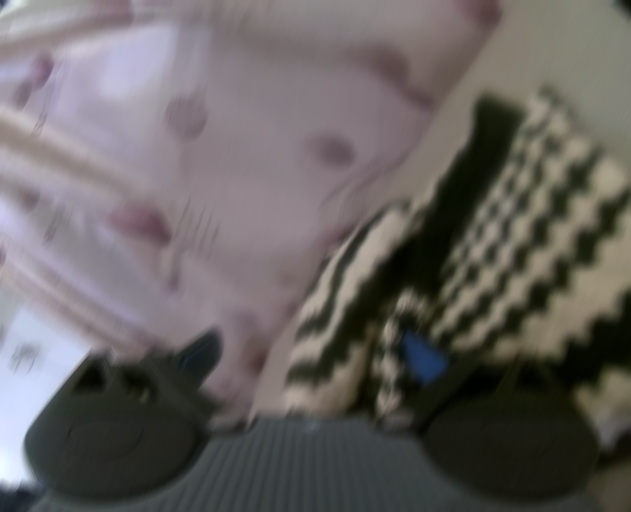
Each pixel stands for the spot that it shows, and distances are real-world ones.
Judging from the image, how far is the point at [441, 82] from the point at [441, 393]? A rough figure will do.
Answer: About 36 cm.
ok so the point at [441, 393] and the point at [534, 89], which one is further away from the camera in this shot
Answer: The point at [534, 89].
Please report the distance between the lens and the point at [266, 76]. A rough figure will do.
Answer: About 33 cm.
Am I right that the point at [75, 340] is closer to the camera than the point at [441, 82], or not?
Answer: No.
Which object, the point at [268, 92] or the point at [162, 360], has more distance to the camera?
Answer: The point at [268, 92].
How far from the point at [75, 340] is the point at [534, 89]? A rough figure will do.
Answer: About 181 cm.
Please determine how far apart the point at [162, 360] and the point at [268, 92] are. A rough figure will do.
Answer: About 37 cm.
